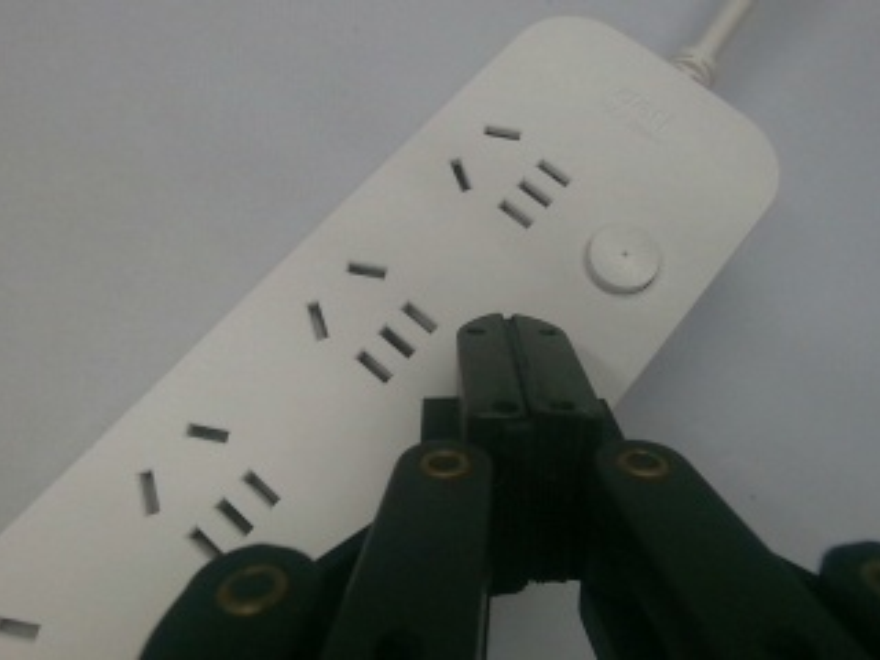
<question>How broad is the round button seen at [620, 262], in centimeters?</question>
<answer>Best guess: 1.4 cm.</answer>
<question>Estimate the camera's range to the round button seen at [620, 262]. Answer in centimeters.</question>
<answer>11.6 cm or so.</answer>
